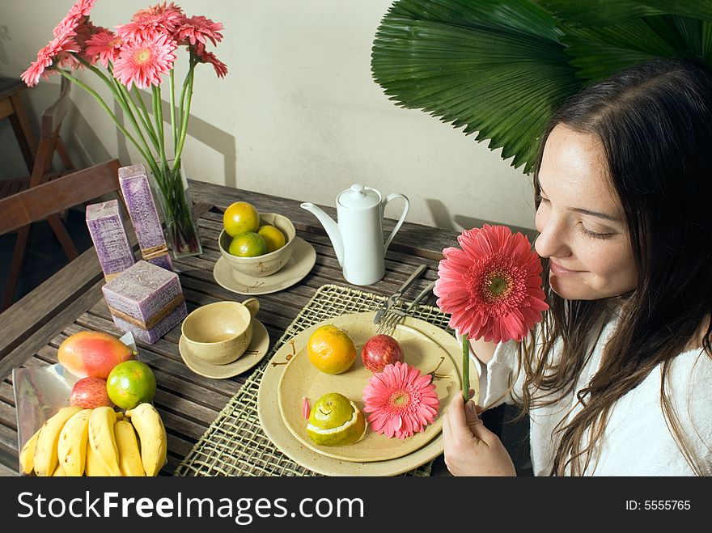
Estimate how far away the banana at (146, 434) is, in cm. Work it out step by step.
Opposite edges: (138, 405), (160, 470)
Physical size: about 10.3 cm
Apparent size = sqrt((160 - 138)^2 + (470 - 405)^2) = 69 px
Focal length: about 580 px
Distance from the camera = focal length * physical size / apparent size = 580 * 10.3 / 69 = 86.6 cm
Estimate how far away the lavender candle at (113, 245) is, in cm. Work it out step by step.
Opposite edges: (99, 202), (120, 272)
Physical size: about 14.2 cm
Apparent size = sqrt((120 - 99)^2 + (272 - 202)^2) = 73 px
Distance from the camera = focal length * physical size / apparent size = 580 * 14.2 / 73 = 112.8 cm
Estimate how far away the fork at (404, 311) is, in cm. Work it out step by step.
Opposite edges: (432, 281), (383, 334)
Physical size: about 13.4 cm
Apparent size = sqrt((432 - 383)^2 + (334 - 281)^2) = 72 px
Distance from the camera = focal length * physical size / apparent size = 580 * 13.4 / 72 = 107.9 cm
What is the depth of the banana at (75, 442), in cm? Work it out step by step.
Opposite edges: (81, 409), (72, 476)
Physical size: about 9.6 cm
Apparent size = sqrt((81 - 72)^2 + (476 - 409)^2) = 68 px
Distance from the camera = focal length * physical size / apparent size = 580 * 9.6 / 68 = 81.9 cm
